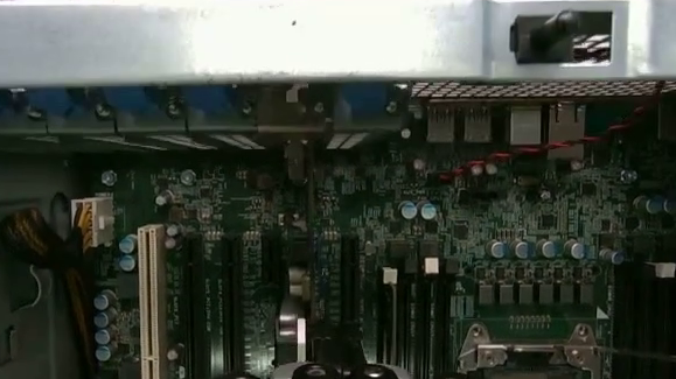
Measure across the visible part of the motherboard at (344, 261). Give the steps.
Real span ~ 27.4 cm
Endpoints: (96, 256), (620, 267)
Apparent span = sqrt((620 - 96)**2 + (267 - 256)**2) = 524 px
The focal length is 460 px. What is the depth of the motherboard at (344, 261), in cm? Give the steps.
Depth = focal length * real span / apparent span = 460 * 27.4 / 524 = 24.1 cm
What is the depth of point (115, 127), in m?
0.131
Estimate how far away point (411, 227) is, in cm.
23.9
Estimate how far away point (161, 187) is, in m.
0.239
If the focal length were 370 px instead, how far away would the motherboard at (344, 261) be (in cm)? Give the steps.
Depth = focal length * real span / apparent span = 370 * 27.4 / 524 = 19.3 cm
